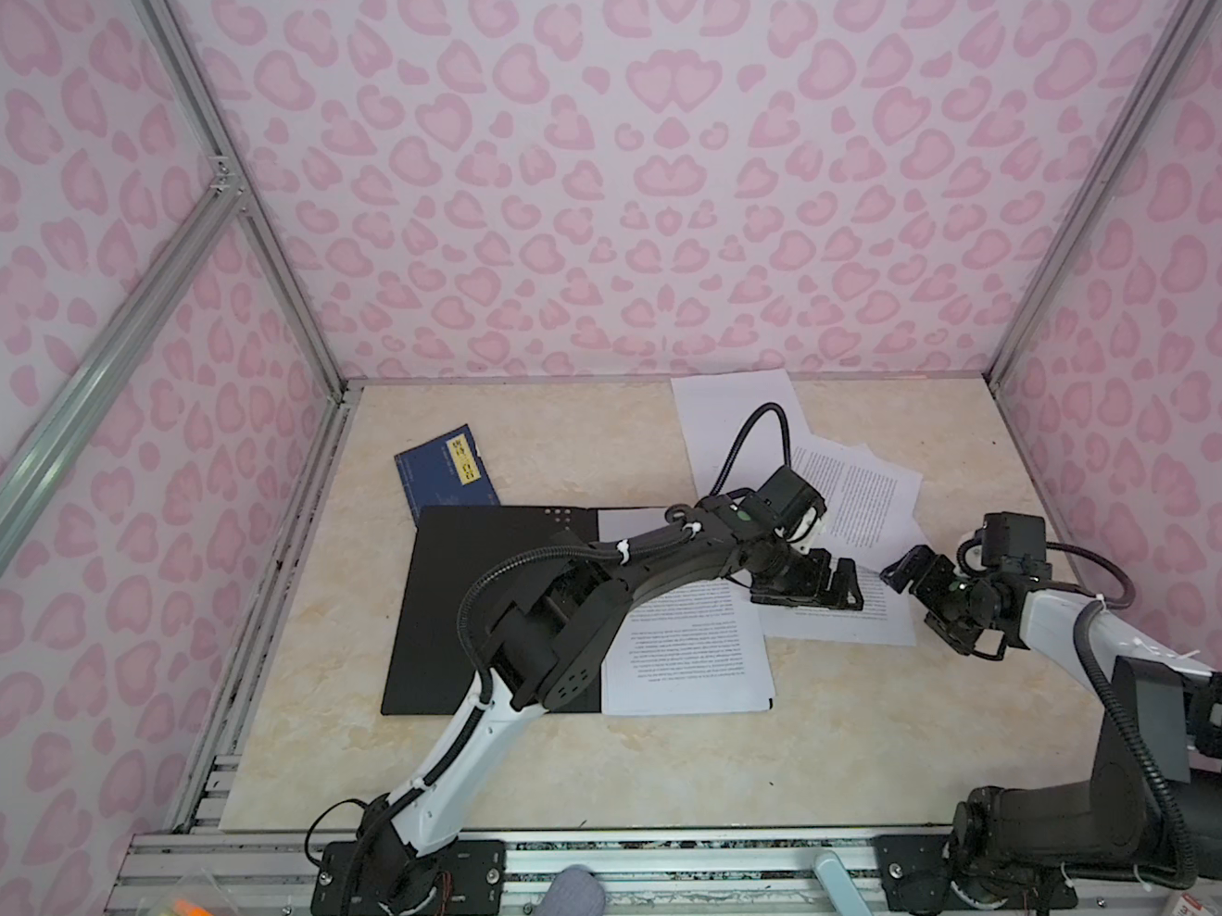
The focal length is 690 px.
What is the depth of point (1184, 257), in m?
0.86
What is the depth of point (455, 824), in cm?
65.6
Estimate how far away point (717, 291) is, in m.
1.13
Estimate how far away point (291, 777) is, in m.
0.82
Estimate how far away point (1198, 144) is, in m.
0.83
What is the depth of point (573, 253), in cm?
107.9
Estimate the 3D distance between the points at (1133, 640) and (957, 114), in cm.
70.1
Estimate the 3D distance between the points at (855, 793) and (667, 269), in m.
0.77
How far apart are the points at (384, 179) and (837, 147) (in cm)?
63.5
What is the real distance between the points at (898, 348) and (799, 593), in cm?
58.0
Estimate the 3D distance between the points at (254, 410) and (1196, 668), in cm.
112.1
